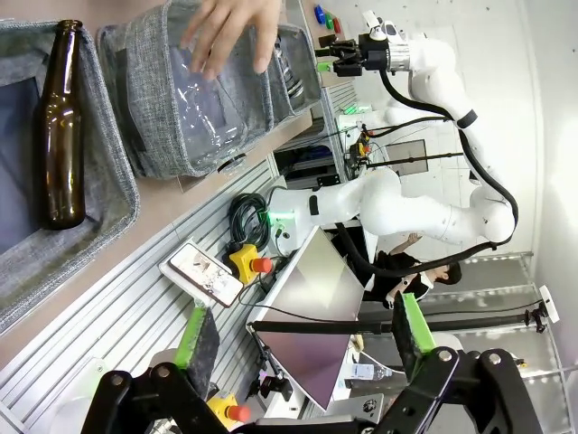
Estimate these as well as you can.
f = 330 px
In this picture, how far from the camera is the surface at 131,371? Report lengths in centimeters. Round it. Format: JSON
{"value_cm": 48}
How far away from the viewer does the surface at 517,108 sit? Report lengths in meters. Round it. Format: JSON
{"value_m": 2.55}
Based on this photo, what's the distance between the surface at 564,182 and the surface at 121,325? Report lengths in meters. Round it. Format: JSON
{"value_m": 3.43}
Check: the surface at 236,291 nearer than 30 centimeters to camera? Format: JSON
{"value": false}
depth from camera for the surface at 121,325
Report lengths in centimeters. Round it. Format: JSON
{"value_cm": 49}
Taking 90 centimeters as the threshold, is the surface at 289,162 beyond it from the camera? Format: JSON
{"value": true}
